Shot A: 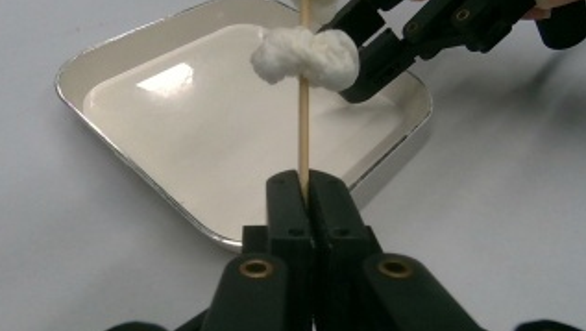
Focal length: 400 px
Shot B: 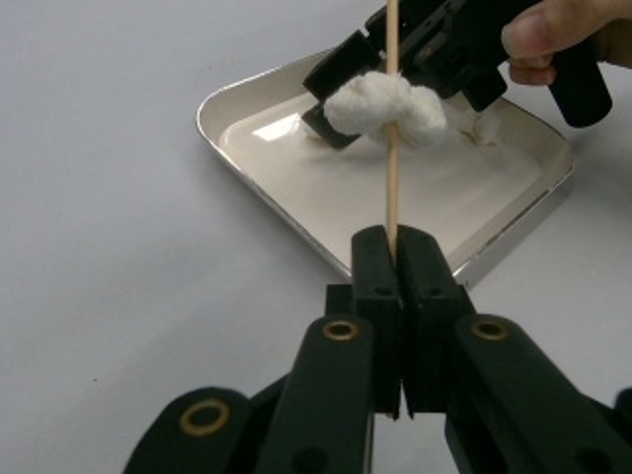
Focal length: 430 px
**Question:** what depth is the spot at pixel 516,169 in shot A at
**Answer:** 217 mm from the camera.

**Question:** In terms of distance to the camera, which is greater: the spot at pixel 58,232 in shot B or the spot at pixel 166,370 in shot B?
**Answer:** The spot at pixel 58,232 in shot B, by depth.

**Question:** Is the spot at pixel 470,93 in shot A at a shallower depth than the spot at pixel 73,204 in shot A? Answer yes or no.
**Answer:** no

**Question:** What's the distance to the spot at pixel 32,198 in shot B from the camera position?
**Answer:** Looks like 196 mm.

